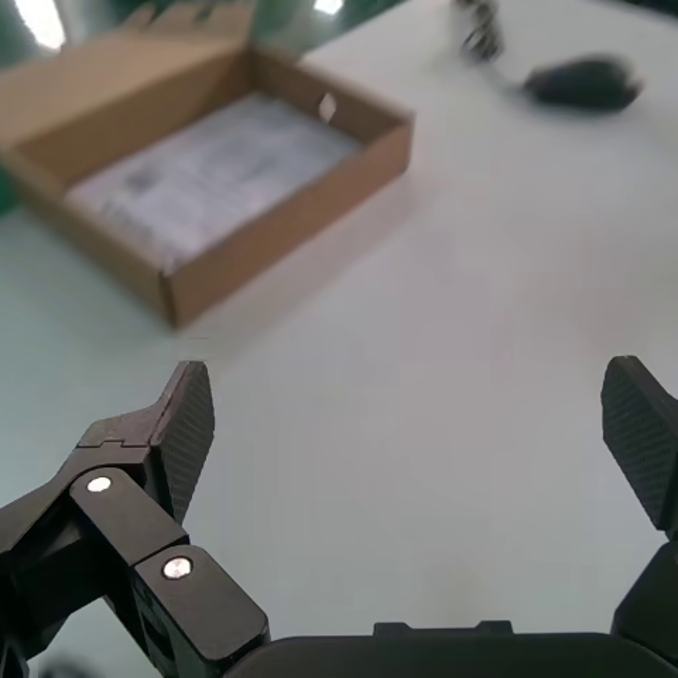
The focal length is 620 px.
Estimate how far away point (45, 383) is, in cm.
39.2
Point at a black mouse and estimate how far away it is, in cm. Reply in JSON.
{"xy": [592, 84], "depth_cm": 62.9}
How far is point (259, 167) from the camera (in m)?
0.54
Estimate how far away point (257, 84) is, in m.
0.61
